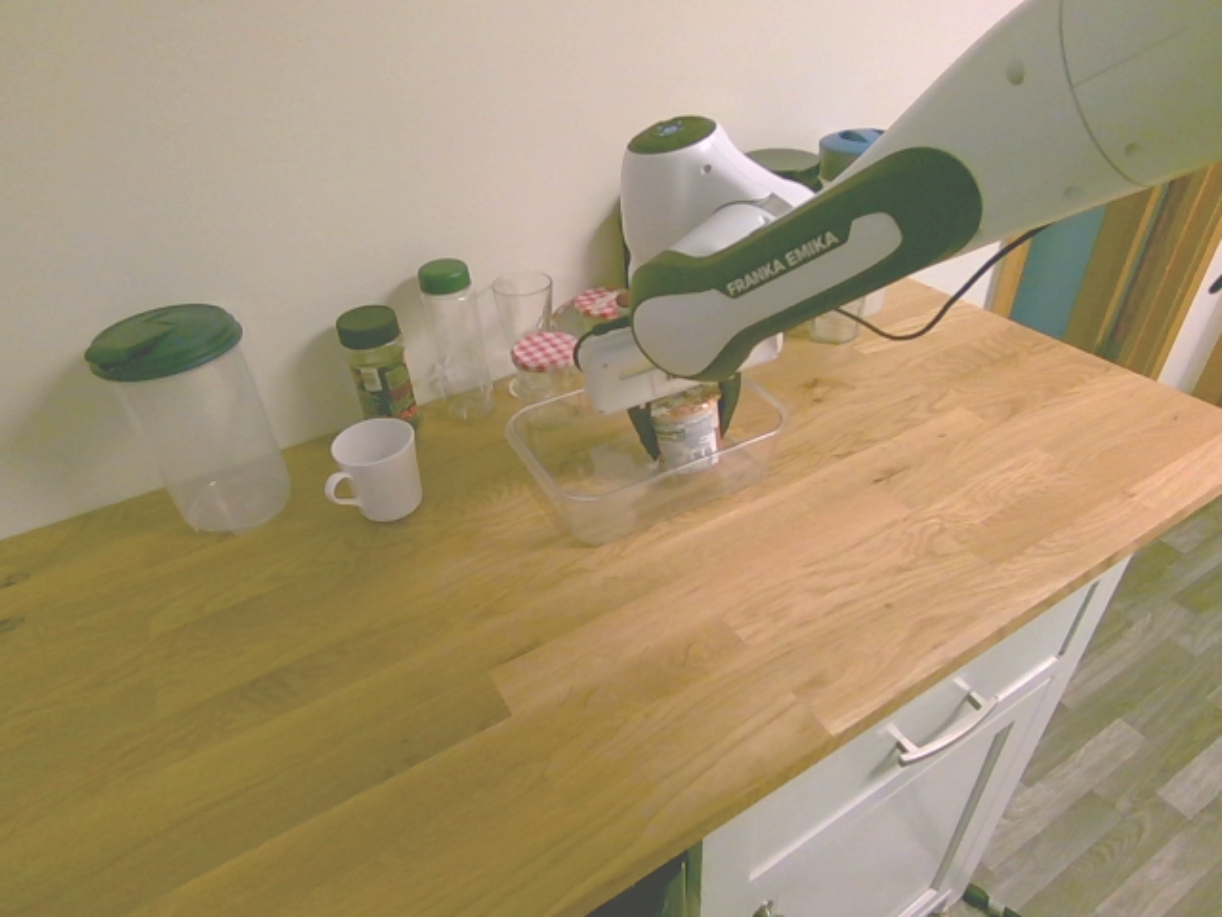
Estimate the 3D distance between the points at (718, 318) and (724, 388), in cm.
28.8
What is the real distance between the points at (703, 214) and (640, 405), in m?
0.223
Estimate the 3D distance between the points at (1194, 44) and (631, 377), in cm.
47.0
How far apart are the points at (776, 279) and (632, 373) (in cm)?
27.2
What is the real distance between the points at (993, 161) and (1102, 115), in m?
0.046
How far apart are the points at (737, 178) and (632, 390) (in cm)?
23.2
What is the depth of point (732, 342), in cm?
49.6
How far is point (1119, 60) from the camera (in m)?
0.317
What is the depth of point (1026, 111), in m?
0.349
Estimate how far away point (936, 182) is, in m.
0.369
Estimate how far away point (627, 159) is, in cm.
58.0
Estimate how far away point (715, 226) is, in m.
0.535
